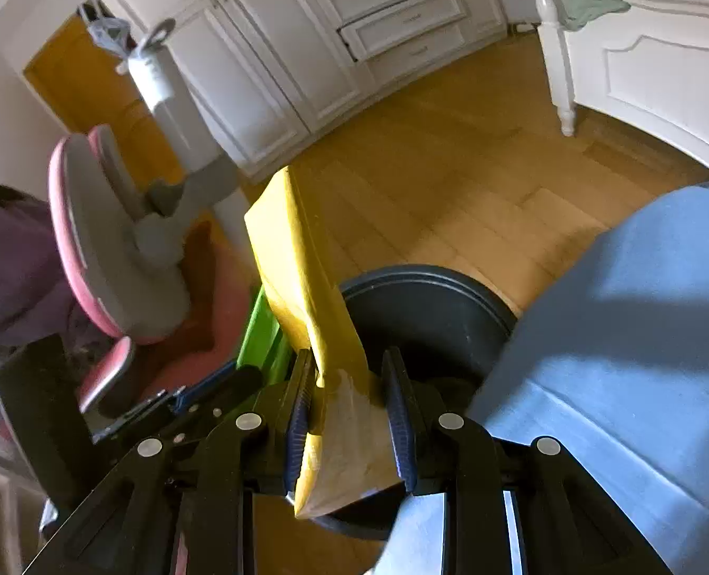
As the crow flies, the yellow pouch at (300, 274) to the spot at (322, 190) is 50.4 in.
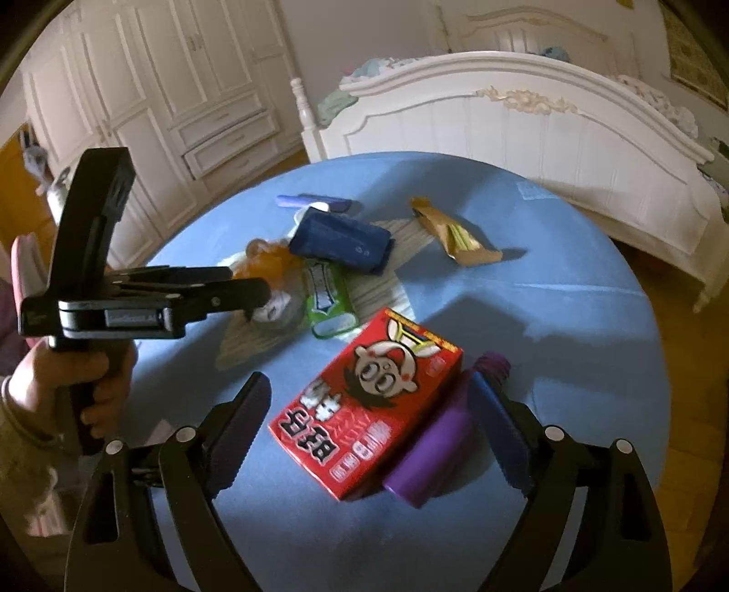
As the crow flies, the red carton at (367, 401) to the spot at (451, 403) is 1.5 in.
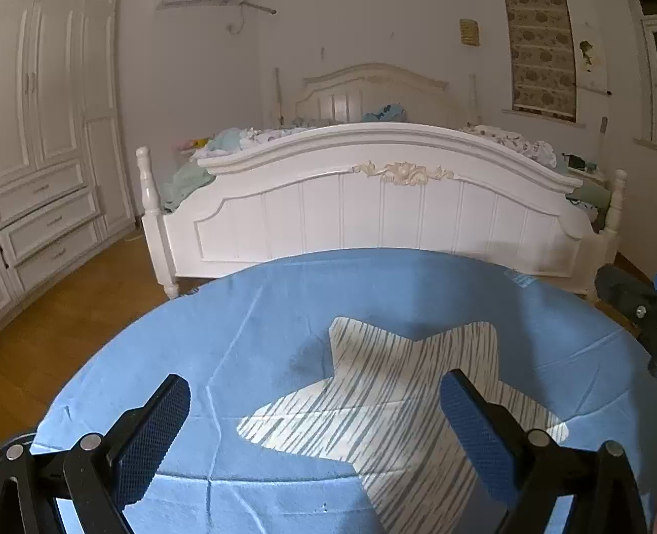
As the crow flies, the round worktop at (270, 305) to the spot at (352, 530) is 8.2 in.
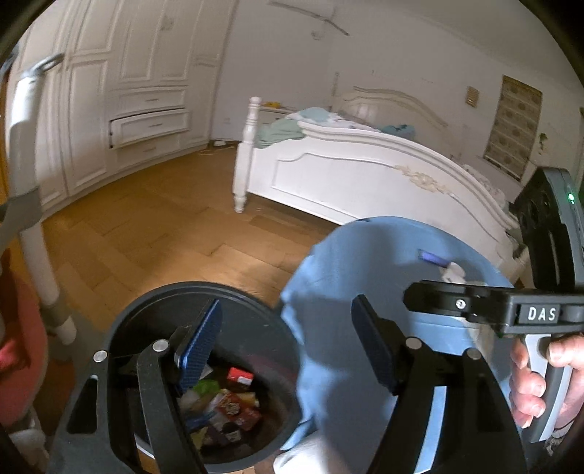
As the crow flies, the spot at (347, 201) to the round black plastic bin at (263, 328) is 37.1 in.
